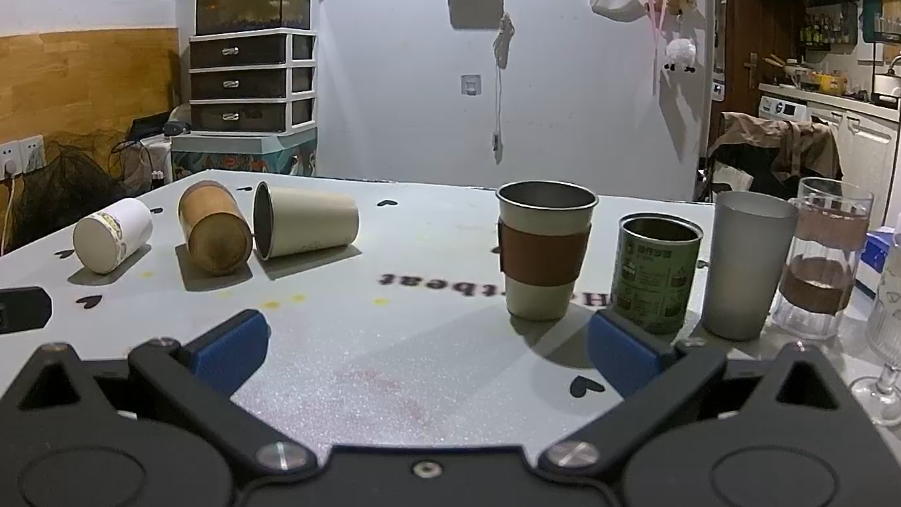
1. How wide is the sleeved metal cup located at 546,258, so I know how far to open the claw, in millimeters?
I'd say 69 mm.
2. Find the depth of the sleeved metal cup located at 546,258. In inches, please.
Close to 14.7 in.
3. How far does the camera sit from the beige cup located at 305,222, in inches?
Estimated at 19.5 in.
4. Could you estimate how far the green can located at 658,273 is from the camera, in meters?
I'd estimate 0.352 m.
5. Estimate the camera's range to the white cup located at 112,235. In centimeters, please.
Maybe 43.1 cm.
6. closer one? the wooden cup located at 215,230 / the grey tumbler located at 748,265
Looks like the grey tumbler.
